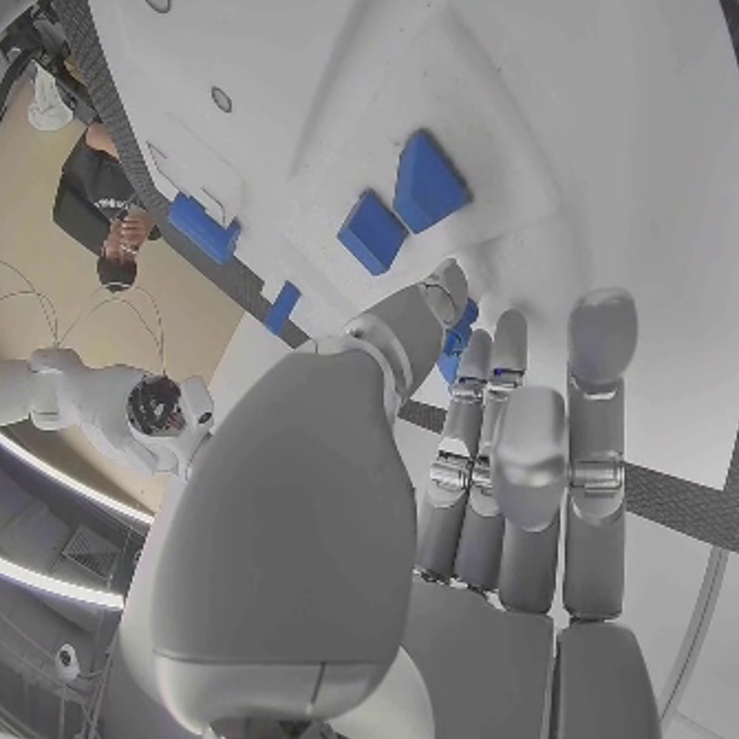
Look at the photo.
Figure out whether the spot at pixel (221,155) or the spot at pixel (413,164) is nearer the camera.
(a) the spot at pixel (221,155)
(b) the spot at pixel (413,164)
b
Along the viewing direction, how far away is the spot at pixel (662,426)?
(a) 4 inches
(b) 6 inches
a
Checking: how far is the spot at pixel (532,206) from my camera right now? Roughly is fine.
3 inches
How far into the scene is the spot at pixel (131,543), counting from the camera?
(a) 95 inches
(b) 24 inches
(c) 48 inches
a
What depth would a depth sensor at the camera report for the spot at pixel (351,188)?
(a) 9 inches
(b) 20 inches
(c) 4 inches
c
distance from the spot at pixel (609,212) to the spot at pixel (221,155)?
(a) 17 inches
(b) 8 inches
b
